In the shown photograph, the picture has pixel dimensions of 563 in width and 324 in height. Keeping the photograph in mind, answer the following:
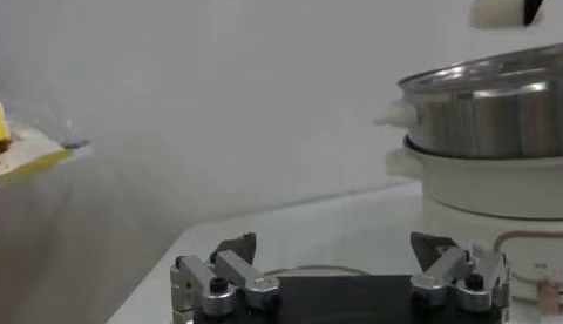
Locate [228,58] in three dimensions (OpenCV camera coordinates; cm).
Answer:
(-10.0, -19.8, 73.9)

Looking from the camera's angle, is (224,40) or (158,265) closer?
(158,265)

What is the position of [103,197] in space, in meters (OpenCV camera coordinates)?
(-0.370, 0.074, 0.840)

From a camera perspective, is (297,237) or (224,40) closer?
(297,237)

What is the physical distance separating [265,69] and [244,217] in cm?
29.2

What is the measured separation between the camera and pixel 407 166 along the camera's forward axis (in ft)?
1.405

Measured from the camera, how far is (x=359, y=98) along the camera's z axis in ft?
2.386

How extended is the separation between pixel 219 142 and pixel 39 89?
0.373m

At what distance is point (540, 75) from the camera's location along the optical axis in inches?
11.30

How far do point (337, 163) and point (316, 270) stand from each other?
0.294 metres

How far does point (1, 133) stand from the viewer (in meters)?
0.554

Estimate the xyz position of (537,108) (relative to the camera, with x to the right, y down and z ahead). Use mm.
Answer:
(207, -43, 292)

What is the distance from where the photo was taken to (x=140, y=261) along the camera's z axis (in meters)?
0.867

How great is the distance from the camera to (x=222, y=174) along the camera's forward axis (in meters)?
0.796

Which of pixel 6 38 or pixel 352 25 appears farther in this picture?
pixel 6 38

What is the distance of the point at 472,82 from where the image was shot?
0.324 meters

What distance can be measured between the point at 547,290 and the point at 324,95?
1.648 feet

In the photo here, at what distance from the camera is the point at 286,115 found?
0.752 m

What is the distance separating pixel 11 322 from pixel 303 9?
37.52 inches

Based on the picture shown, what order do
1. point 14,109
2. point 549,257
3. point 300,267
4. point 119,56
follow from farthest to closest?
point 119,56, point 14,109, point 300,267, point 549,257

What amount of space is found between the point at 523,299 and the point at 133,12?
2.500 feet

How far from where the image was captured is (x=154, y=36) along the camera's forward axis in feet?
2.444

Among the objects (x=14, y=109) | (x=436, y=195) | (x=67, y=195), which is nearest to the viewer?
(x=436, y=195)
